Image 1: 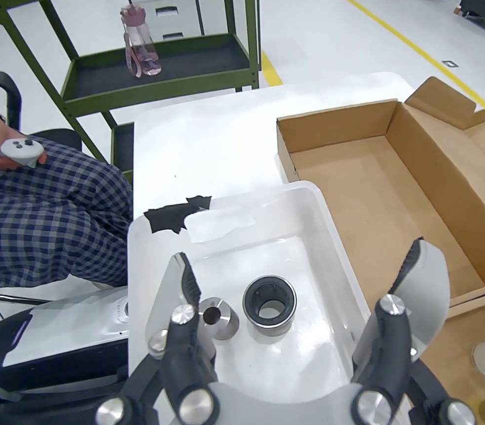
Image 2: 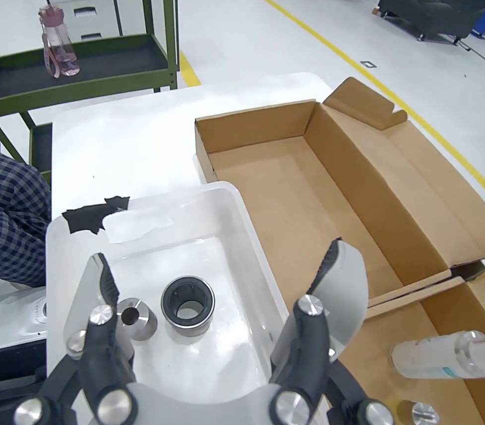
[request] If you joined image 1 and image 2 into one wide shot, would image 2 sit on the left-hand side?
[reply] No
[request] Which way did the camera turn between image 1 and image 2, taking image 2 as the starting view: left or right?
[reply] Left
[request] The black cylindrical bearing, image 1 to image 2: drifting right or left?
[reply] Left
